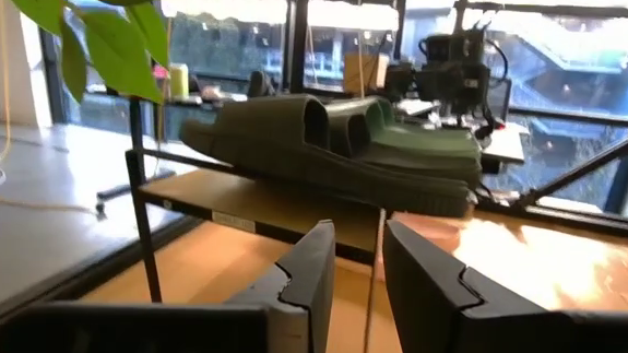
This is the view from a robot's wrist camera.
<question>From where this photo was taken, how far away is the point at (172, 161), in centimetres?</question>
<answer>28 cm</answer>
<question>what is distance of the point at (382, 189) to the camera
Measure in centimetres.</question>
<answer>22 cm</answer>
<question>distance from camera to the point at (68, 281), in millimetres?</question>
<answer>373 mm</answer>
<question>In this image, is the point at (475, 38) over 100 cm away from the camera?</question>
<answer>no</answer>
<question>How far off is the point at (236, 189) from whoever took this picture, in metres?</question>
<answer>0.30 m</answer>
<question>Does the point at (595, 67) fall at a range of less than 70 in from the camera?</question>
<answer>no</answer>
